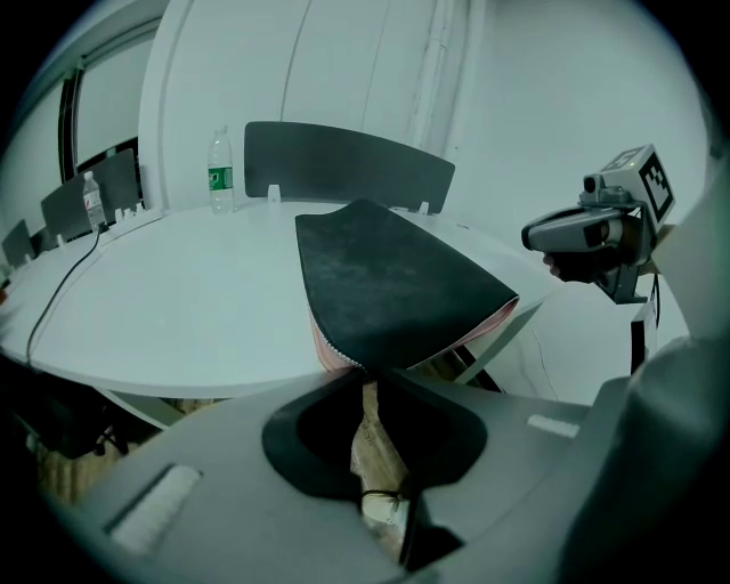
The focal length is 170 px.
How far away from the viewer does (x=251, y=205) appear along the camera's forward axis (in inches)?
16.84

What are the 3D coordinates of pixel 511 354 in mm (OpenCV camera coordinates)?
(768, 347, 727)

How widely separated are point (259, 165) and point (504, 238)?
102.3cm

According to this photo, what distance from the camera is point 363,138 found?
0.46m

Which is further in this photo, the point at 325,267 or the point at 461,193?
the point at 461,193

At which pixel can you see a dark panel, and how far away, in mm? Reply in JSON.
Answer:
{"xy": [342, 160], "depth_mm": 483}

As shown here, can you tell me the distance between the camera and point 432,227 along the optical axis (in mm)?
540

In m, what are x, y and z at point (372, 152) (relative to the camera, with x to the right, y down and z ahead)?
(0.018, -0.464, 0.493)

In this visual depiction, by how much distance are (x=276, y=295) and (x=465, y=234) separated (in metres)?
0.66

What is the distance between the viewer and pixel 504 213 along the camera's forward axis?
0.65m

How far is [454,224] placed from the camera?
717 millimetres

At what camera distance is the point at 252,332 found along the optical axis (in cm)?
11.6

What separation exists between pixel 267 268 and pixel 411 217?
564 mm

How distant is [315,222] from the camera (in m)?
0.33

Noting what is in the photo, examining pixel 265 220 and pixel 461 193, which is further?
pixel 461 193

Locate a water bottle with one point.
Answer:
[220,171]

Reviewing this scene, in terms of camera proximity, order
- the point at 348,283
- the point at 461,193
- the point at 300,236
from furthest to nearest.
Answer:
the point at 461,193
the point at 300,236
the point at 348,283

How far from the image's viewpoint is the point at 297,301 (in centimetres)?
15.4

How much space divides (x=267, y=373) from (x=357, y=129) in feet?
2.61
